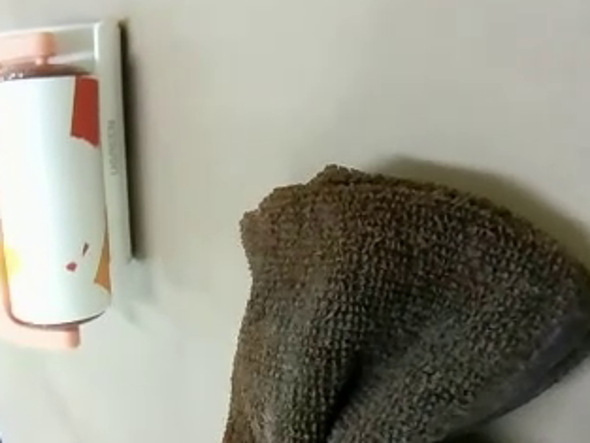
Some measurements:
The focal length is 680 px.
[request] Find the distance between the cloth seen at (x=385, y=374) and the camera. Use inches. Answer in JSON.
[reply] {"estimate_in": 5.0}
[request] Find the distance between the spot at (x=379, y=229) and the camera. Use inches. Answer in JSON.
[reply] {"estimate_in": 5.1}
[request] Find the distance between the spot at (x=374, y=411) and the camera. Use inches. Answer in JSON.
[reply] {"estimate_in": 4.9}
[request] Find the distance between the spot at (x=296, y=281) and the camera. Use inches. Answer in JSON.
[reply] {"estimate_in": 5.4}
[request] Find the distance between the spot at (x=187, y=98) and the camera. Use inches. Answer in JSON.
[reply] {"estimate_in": 9.7}
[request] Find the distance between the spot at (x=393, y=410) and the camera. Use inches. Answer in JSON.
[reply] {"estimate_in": 4.9}
